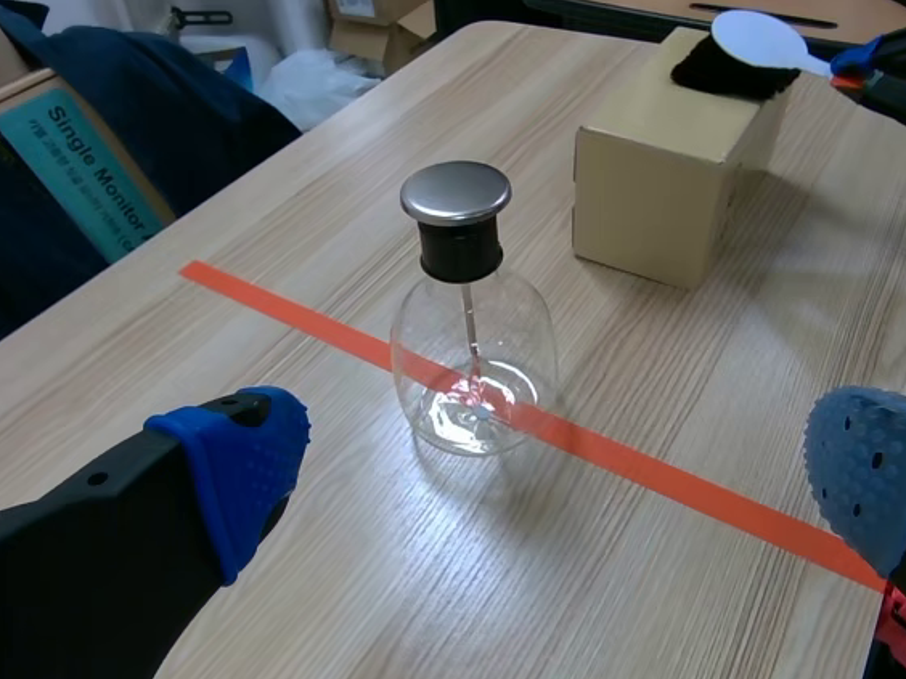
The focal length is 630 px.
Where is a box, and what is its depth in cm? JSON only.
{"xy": [665, 150], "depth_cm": 38.3}
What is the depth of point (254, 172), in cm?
59.0
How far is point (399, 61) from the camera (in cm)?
211.3
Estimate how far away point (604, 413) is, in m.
0.384
